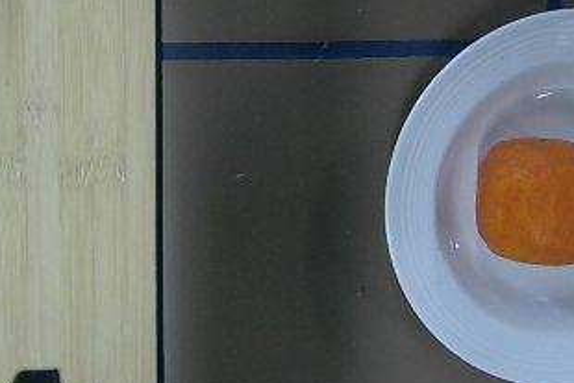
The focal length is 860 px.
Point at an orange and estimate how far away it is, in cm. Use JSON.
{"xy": [541, 185], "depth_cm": 47.3}
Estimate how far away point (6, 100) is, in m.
0.486
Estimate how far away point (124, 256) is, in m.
0.496
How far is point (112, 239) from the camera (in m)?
0.495
